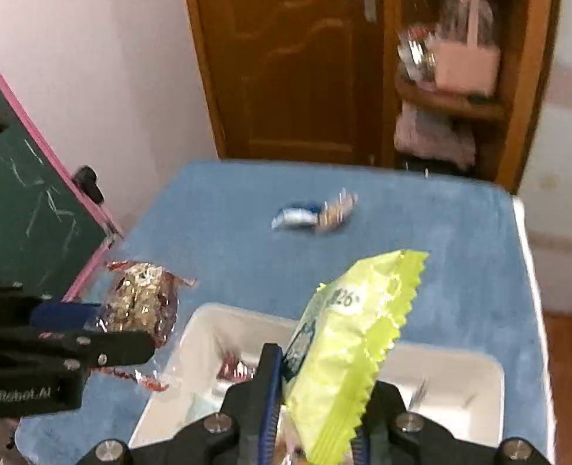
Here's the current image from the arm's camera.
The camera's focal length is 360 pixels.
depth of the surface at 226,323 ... 37.8 cm
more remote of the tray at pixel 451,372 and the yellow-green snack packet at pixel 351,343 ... the tray
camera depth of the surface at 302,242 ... 54.6 cm
